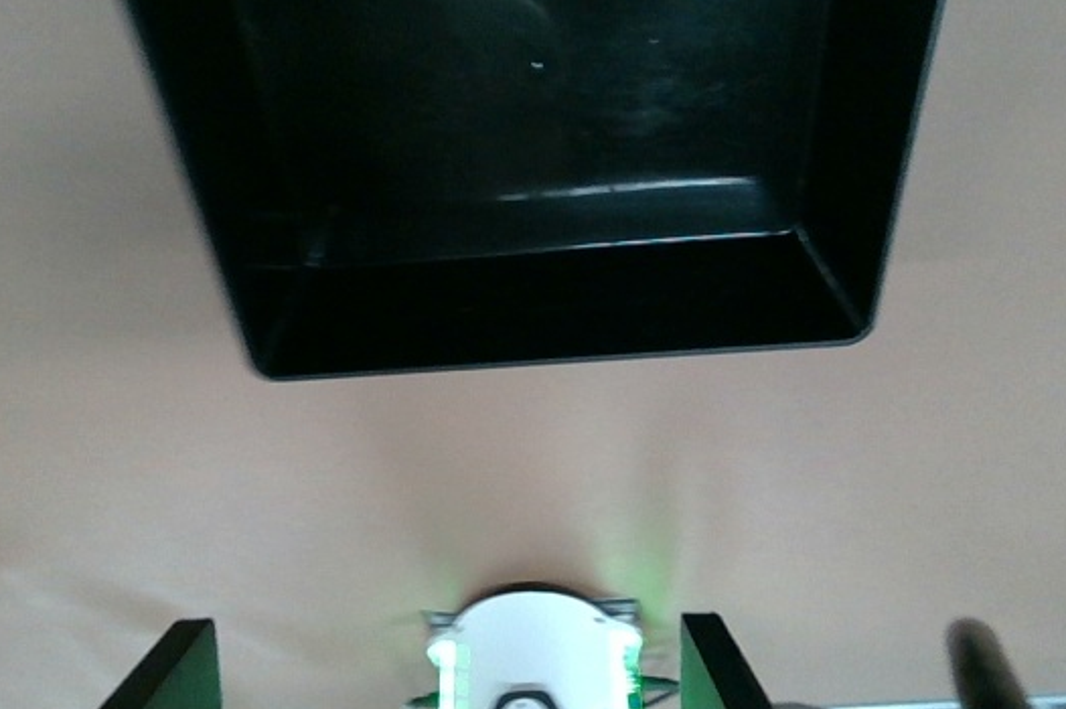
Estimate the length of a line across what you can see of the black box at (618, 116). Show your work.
Physical size ≈ 32.1 cm
Edges: (167, 116), (917, 116)
Size in pixels = 917 - 167 = 750 px
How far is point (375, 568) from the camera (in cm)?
66.5
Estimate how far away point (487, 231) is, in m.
0.477
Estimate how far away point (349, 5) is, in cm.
39.8
